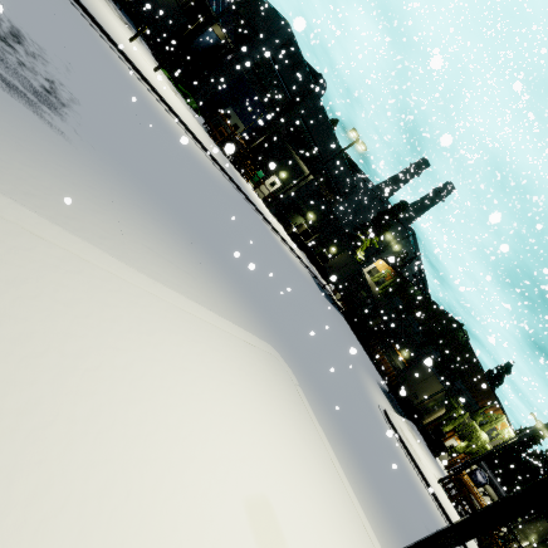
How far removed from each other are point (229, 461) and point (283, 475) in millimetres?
1584

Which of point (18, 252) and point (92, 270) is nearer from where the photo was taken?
point (18, 252)

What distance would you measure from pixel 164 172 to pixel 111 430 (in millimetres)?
9947

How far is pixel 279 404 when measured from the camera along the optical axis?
8.11 m

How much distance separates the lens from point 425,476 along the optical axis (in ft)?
70.5

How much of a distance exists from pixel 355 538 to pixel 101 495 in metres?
5.97

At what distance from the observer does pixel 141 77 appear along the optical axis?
18.8 metres

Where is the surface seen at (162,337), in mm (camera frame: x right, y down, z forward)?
(-1540, 878, 5496)

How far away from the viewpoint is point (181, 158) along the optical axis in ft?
53.0

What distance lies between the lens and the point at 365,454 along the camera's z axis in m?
13.4

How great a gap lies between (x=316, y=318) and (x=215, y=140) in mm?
16862

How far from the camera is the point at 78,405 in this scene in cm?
347

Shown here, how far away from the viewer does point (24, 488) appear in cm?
263

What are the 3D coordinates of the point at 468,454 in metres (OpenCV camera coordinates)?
(19.49, 18.19, 40.79)

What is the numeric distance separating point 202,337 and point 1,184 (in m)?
3.58

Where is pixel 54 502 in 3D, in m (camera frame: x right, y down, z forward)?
(-1.53, 1.59, 2.76)

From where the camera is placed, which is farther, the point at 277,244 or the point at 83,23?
the point at 277,244

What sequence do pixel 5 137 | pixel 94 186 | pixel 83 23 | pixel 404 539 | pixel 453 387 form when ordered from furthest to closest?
1. pixel 453 387
2. pixel 83 23
3. pixel 404 539
4. pixel 94 186
5. pixel 5 137

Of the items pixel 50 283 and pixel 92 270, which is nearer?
pixel 50 283

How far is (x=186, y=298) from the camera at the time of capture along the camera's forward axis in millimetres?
7047

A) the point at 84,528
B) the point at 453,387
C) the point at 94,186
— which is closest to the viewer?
the point at 84,528

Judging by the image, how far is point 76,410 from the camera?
3400mm

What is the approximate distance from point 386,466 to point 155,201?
12.9 metres
